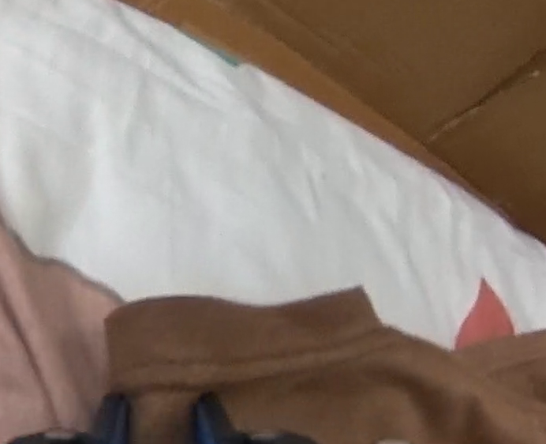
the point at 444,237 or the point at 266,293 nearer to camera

The point at 266,293

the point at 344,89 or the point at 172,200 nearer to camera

The point at 172,200

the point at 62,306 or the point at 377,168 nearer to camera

The point at 62,306

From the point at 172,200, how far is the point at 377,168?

Approximately 13.8 centimeters

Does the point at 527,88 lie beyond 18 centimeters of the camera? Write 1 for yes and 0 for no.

1

